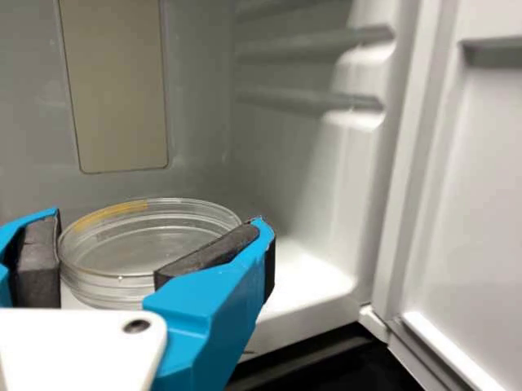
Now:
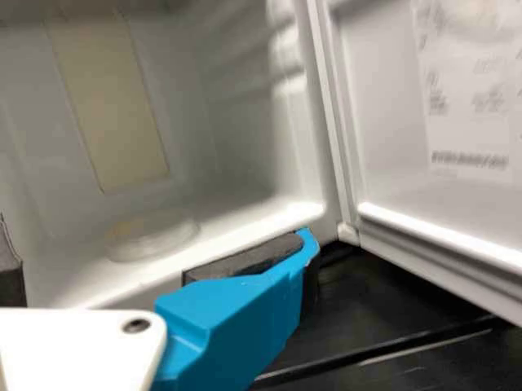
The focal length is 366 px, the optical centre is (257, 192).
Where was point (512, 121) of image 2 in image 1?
out of view
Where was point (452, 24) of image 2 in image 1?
out of view
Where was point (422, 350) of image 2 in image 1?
out of view
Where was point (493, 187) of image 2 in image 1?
out of view
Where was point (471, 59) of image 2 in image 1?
out of view
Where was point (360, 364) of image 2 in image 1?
out of view
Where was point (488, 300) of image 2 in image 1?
out of view
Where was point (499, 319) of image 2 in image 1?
out of view
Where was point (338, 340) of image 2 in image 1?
out of view
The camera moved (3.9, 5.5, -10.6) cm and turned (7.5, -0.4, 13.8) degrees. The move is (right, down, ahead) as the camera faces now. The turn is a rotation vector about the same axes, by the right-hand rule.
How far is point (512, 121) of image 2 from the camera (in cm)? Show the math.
In image 1: out of view, so can't triangulate
Estimated depth ~ 17.9 cm
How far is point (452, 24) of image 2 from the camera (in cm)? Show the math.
In image 1: out of view, so can't triangulate
Estimated depth ~ 19.5 cm
